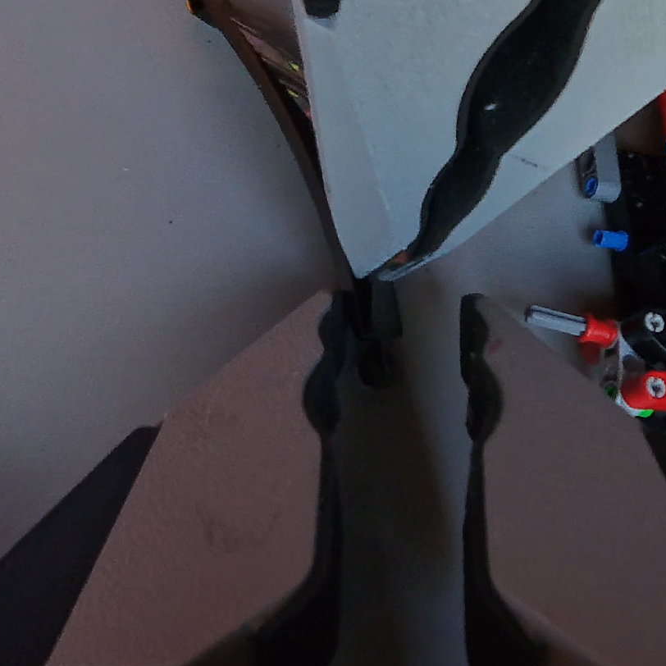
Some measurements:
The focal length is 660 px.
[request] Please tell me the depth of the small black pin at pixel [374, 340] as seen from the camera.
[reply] 152 mm.
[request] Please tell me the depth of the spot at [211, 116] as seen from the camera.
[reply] 162 mm.
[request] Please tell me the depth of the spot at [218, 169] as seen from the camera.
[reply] 159 mm.
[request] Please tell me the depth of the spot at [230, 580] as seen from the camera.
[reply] 73 mm.
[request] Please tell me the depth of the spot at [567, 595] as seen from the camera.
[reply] 67 mm.
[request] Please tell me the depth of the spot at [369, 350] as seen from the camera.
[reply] 152 mm.
